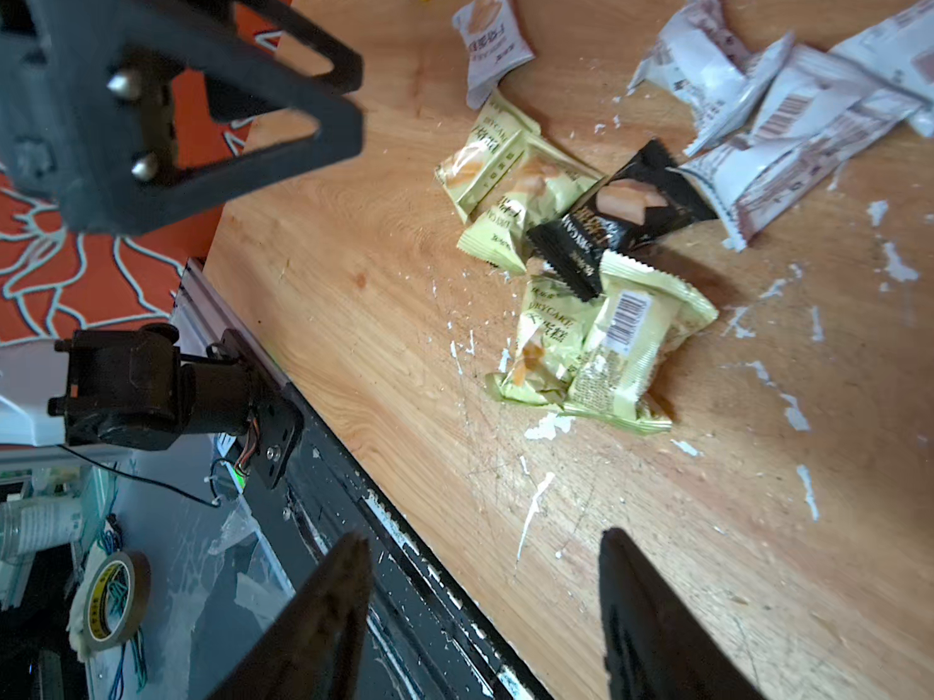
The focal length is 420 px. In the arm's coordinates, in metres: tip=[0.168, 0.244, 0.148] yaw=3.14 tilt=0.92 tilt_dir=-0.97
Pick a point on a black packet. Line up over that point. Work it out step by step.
Black packet: pixel (651, 202)
Spot straight below the gripper: (655, 489)
Error right in the image ~ 0.015 m
Error up in the image ~ 0.125 m
Image right, in the arm's axes = (cos(yaw), sin(yaw)) = (cos(3.14), sin(3.14)) = (-1.000, 0.002)
Image up, in the arm's axes = (-sin(yaw), cos(yaw)) = (-0.002, -1.000)
Move = error right * image right + error up * image up = 0.015 * (-1.000, 0.002) + 0.125 * (-0.002, -1.000) = (-0.015, -0.125) m
Target = tip + move = (0.168, 0.244) + (-0.015, -0.125) = (0.153, 0.119) m
Distance to move = sqrt((-0.015)**2 + (-0.125)**2) = 0.126 m
Already lined up (within 0.02 m)? 0.126 >= 0.02, so no
